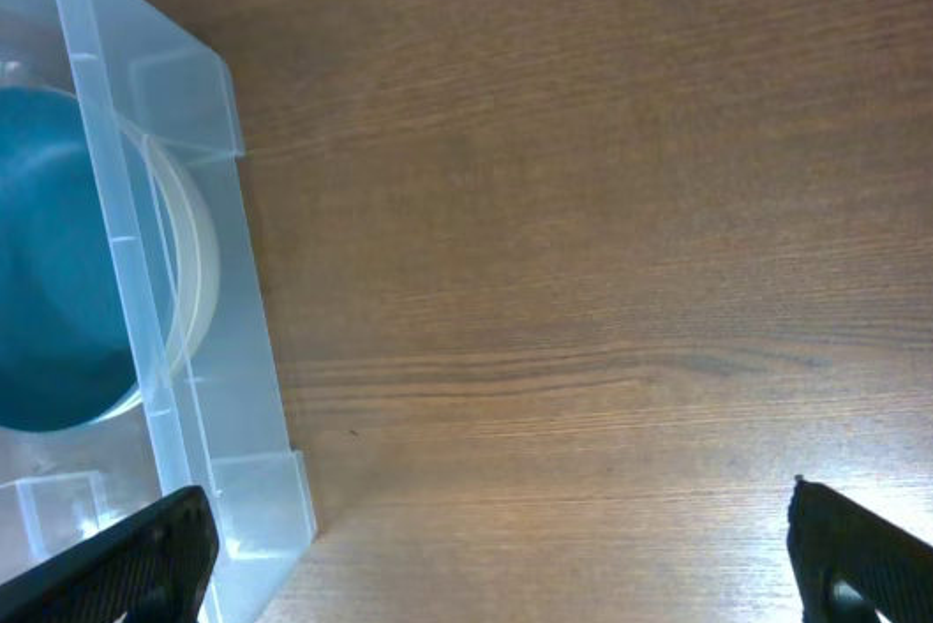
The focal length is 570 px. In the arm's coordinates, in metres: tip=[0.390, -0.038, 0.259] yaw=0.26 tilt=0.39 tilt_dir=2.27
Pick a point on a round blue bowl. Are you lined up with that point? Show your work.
Round blue bowl: at (29, 343)
Spot straight below the gripper: (564, 334)
Error right in the image ≈ -0.363 m
Error up in the image ≈ -0.013 m
Image right, in the arm's axes = (cos(yaw), sin(yaw)) = (cos(0.26), sin(0.26)) = (0.966, 0.257)
Image up, in the arm's axes = (-sin(yaw), cos(yaw)) = (-0.257, 0.966)
Move = error right × image right + error up × image up = -0.363 × (0.966, 0.257) + (-0.013) × (-0.257, 0.966) = (-0.347, -0.106) m
Goal = tip + move = (0.390, -0.038) + (-0.347, -0.106) = (0.043, -0.144) m
Length of the move = √((-0.347)² + (-0.106)²) = 0.363 m
Lined up (within 0.02 m)? 0.363 ≥ 0.02, so no
